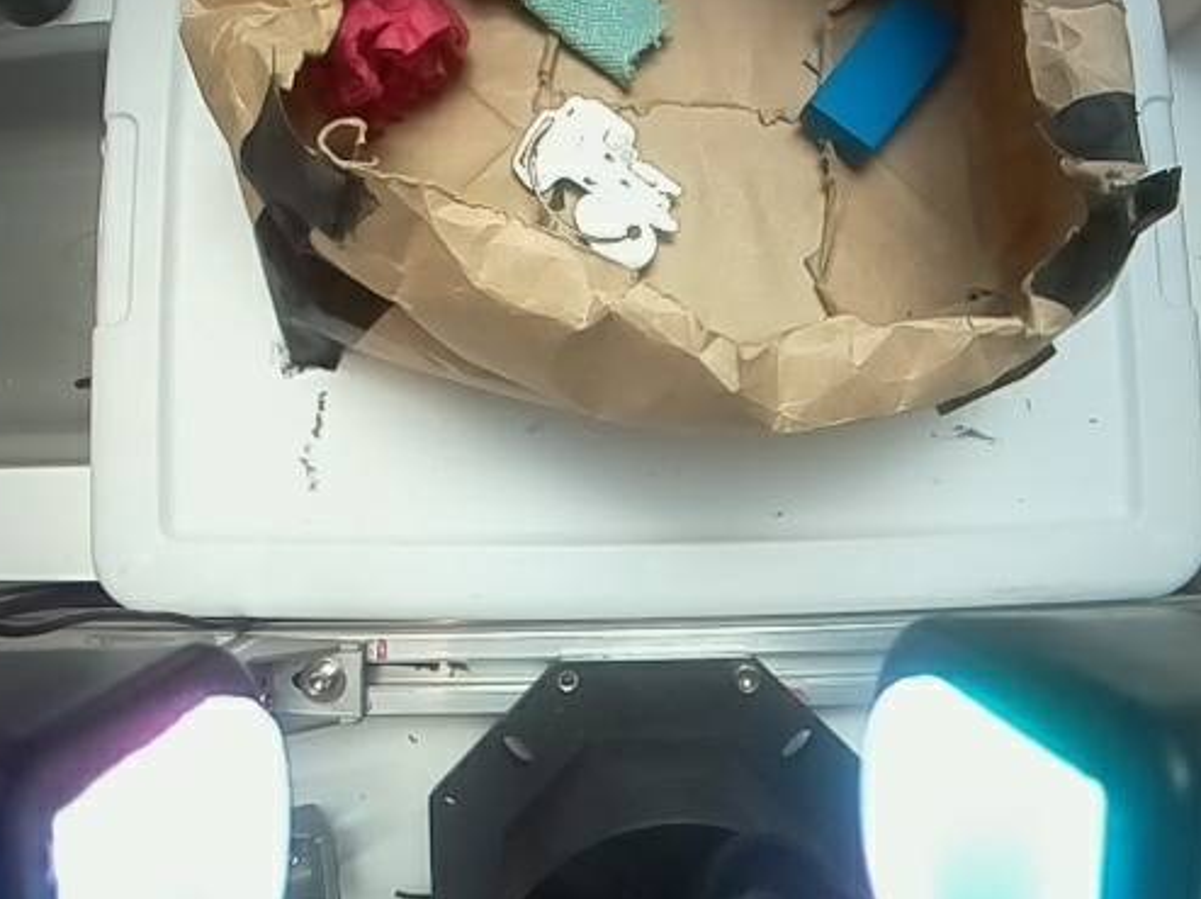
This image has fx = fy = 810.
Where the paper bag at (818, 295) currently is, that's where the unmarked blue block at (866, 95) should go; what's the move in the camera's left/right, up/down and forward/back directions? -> 1.4 cm left; 6.9 cm down; 1.4 cm forward
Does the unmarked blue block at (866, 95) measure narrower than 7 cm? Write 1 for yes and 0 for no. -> 1
